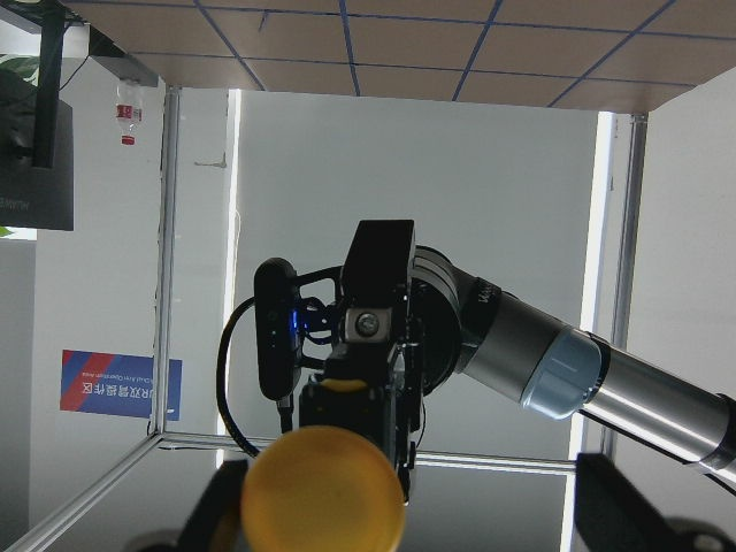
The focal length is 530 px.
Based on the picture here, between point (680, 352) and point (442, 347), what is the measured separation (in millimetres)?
2235

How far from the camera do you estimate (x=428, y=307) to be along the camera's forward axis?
0.32m

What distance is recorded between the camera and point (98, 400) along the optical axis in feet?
7.95

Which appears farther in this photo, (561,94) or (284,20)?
(561,94)

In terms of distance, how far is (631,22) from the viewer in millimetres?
841

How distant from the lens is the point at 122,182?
2347 mm

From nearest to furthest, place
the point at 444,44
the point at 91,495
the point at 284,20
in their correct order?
the point at 284,20 < the point at 444,44 < the point at 91,495

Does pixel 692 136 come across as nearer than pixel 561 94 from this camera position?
No

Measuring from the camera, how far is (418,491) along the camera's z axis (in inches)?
91.95

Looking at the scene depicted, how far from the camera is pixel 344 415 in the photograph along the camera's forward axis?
16.6cm

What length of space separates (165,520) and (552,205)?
7.352 feet

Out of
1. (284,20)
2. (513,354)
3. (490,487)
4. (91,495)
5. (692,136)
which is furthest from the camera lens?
(490,487)

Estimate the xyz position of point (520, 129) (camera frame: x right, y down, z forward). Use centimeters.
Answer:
(61.3, -60.3, 224.2)

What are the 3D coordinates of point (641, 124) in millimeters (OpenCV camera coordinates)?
(664, -369, 1324)

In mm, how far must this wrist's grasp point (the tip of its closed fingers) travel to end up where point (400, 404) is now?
80

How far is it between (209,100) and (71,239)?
2.896ft

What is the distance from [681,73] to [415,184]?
1312 mm

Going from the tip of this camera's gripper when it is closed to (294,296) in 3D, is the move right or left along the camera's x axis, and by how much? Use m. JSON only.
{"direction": "left", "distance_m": 0.060}

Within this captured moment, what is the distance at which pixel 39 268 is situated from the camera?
239.8 centimetres

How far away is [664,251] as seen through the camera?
2.15 meters

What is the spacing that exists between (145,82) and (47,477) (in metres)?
2.07

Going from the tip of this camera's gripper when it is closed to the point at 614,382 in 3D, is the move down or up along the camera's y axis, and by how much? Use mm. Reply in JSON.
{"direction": "down", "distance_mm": 46}

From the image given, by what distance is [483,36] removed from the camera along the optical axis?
3.050ft

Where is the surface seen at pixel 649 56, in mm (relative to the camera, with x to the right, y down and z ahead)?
(506, -398, 978)

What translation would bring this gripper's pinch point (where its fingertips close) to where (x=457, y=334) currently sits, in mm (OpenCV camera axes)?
(40, -22, 166)

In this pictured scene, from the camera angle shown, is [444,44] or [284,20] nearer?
[284,20]

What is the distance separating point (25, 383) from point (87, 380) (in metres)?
0.33
